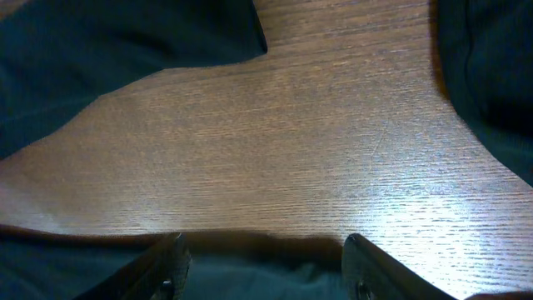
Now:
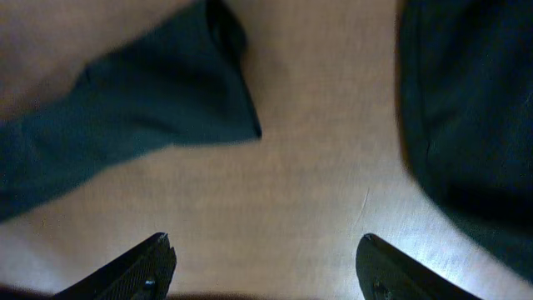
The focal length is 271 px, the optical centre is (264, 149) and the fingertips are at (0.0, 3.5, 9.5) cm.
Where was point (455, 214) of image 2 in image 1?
[493, 137]
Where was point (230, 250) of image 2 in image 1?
[234, 184]
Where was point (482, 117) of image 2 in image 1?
out of view
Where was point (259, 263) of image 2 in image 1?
[266, 198]
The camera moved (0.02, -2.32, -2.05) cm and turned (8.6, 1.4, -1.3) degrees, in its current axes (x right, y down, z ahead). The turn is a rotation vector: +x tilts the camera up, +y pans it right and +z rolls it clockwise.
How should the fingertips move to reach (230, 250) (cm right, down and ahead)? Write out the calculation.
In image 1: (234, 184)
Lens distortion: small
Corrected for the turn = (234, 184) rotated by (-8.6, -1.4, 1.3) degrees = (225, 226)
Disparity in y = 226 − 250 = -24 px
Pixels from centre = 226 − 149 = 77 px
Depth = (focal length × move down − pixels from centre × move ahead) ÷ disparity = (271 × (-2.32) − 77 × (-2.05)) ÷ (-24) = (-628.72 − (-157.85)) ÷ (-24) = -470.87 ÷ (-24) = 19.6 cm
Right of the camera = (x − centre x) × depth ÷ focal length = (230 − 264) × 19.6 ÷ 271 = -2.5 cm
Down from the camera = (y − centre y) × depth ÷ focal length = (250 − 149) × 19.6 ÷ 271 = 7.3 cm
Offset = (right, down, depth) − fingertips = (-2.5, 7.3, 19.6) − (0.0, 3.5, 9.5) = (-2.5, 3.8, 10.1) cm
Would closing now pinch that exact spot? no
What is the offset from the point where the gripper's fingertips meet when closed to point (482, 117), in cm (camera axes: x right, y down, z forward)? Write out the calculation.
In image 1: out of view, so can't triangulate
Estimated depth ≈ 15.3 cm
Right of the camera ≈ 12.5 cm
Down from the camera ≈ -1.8 cm
Offset = (right, down, depth) − fingertips = (12.5, -1.8, 15.3) − (0.0, 3.5, 9.5) = (12.5, -5.3, 5.8) cm
Would closing now pinch that exact spot? no
